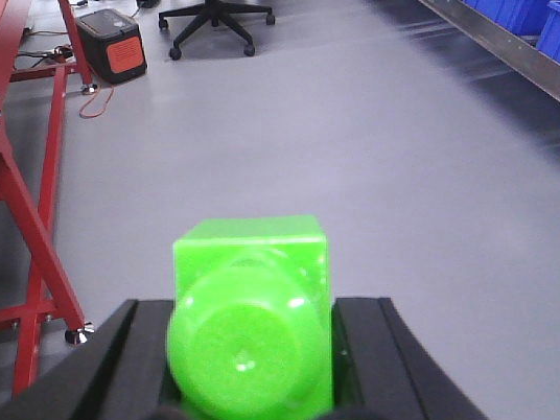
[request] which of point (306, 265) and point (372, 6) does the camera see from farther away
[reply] point (372, 6)
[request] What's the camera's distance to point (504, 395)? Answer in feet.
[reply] 4.3 feet
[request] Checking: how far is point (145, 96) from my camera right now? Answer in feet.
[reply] 7.6 feet
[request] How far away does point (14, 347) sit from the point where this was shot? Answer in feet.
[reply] 4.5 feet
